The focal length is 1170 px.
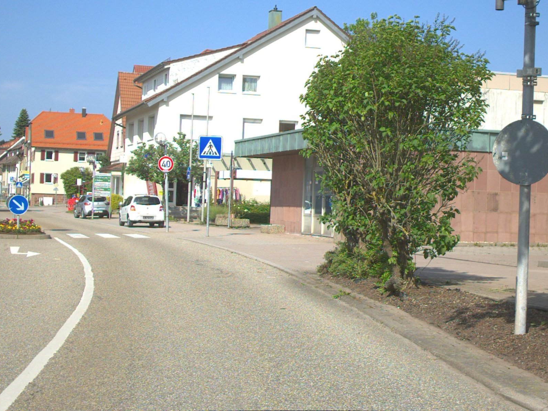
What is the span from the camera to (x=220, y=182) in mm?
68805

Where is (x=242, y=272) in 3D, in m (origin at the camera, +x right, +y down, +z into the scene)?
(-0.58, 1.22, 21.58)

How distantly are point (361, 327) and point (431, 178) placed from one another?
3211 mm

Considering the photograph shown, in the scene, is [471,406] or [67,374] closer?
[471,406]

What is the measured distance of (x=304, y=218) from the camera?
4257 cm

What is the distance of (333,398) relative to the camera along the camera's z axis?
27.8ft

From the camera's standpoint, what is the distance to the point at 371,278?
58.5 feet

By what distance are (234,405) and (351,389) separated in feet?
3.84

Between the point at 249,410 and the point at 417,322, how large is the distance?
526 cm

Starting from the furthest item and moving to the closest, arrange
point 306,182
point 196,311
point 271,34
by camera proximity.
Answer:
1. point 271,34
2. point 306,182
3. point 196,311

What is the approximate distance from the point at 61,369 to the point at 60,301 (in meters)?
5.81

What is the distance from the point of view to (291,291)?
17.5m

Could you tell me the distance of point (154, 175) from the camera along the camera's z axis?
64181mm

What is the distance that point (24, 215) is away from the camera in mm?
42946

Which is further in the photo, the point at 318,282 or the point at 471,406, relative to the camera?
the point at 318,282

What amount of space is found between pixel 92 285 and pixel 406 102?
20.4 ft

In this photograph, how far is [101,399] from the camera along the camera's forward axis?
8356 mm

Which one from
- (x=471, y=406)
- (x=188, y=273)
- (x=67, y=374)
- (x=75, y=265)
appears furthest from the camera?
(x=75, y=265)

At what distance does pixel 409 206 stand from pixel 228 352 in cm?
559

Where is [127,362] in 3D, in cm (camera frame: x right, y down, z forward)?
(-126, 134, 1008)

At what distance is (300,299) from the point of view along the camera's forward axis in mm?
16254

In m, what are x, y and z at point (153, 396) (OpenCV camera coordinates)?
(-0.87, 1.37, 8.47)

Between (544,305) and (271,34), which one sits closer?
(544,305)
